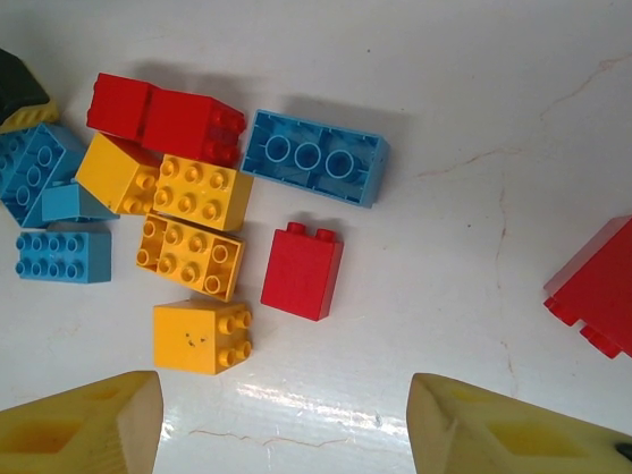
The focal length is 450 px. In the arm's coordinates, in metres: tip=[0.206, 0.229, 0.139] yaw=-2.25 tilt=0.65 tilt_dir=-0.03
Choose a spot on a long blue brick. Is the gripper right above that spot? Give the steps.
Long blue brick: at (338, 162)
Going straight down, the gripper lands at: (397, 317)
Offset right in the picture: about -0.023 m
Offset up in the picture: about 0.071 m
Picture right, in the arm's axes = (cos(yaw), sin(yaw)) = (cos(-2.25), sin(-2.25)) = (-0.628, -0.778)
Picture up, in the arm's axes = (-sin(yaw), cos(yaw)) = (0.778, -0.628)
Move = offset right * picture right + offset up * picture up = -0.023 * (-0.628, -0.778) + 0.071 * (0.778, -0.628) = (0.070, -0.027) m
Target = tip + move = (0.206, 0.229) + (0.070, -0.027) = (0.276, 0.202) m
Length of the move = sqrt(0.070^2 + (-0.027)^2) = 0.075 m
Lined up (within 0.02 m)? 0.075 >= 0.02, so no
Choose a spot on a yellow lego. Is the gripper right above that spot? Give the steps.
Yellow lego: at (202, 337)
Going straight down, the gripper lands at: (397, 317)
Offset right in the picture: about -0.088 m
Offset up in the picture: about -0.012 m
Picture right, in the arm's axes = (cos(yaw), sin(yaw)) = (cos(-2.25), sin(-2.25)) = (-0.628, -0.778)
Picture up, in the arm's axes = (-sin(yaw), cos(yaw)) = (0.778, -0.628)
Move = offset right * picture right + offset up * picture up = -0.088 * (-0.628, -0.778) + (-0.012) * (0.778, -0.628) = (0.046, 0.076) m
Target = tip + move = (0.206, 0.229) + (0.046, 0.076) = (0.252, 0.305) m
Length of the move = sqrt(0.046^2 + 0.076^2) = 0.089 m
Lined up (within 0.02 m)? 0.089 >= 0.02, so no
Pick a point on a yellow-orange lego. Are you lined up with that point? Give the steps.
Yellow-orange lego: at (118, 172)
Going straight down, the gripper lands at: (397, 317)
Offset right in the picture: about -0.142 m
Offset up in the picture: about 0.073 m
Picture right, in the arm's axes = (cos(yaw), sin(yaw)) = (cos(-2.25), sin(-2.25)) = (-0.628, -0.778)
Picture up, in the arm's axes = (-sin(yaw), cos(yaw)) = (0.778, -0.628)
Move = offset right * picture right + offset up * picture up = -0.142 * (-0.628, -0.778) + 0.073 * (0.778, -0.628) = (0.146, 0.065) m
Target = tip + move = (0.206, 0.229) + (0.146, 0.065) = (0.352, 0.294) m
Length of the move = sqrt(0.146^2 + 0.065^2) = 0.160 m
Lined up (within 0.02 m)? 0.160 >= 0.02, so no
